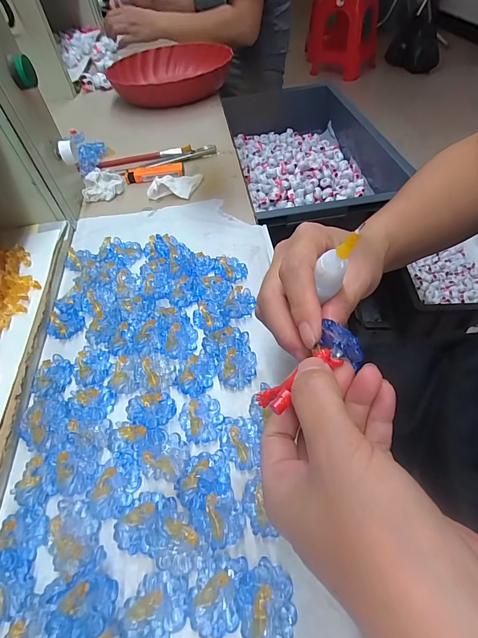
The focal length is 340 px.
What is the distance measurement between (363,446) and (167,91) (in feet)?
2.213

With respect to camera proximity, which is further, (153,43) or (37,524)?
(153,43)

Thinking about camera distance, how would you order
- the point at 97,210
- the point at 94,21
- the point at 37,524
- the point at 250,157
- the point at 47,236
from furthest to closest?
the point at 94,21 > the point at 250,157 > the point at 97,210 > the point at 47,236 > the point at 37,524

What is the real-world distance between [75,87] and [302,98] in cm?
60.3

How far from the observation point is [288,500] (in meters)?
0.129

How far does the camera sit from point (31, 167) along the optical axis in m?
0.348

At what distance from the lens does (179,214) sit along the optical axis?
41.2cm

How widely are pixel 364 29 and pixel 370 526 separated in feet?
9.313

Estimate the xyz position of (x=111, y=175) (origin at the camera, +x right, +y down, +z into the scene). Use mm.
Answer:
(-173, -195, 460)

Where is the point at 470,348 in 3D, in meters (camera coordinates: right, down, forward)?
(0.219, 0.028, 0.320)

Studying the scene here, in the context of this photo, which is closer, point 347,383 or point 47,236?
point 347,383

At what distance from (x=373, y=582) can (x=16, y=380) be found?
0.271 m

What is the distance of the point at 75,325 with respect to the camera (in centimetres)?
30.9

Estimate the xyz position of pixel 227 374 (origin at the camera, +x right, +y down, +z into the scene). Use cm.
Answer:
(-0.9, 4.3, 26.1)

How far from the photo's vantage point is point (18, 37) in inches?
24.93

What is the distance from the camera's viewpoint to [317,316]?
0.172 m

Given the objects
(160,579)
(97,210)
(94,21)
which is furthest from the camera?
(94,21)

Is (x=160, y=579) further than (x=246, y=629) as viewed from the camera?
Yes

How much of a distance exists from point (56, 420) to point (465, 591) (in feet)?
0.826

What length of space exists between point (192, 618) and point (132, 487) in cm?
7.9

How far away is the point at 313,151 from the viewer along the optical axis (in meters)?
0.890

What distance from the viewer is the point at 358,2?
6.422 feet

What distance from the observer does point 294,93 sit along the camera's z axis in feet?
3.140
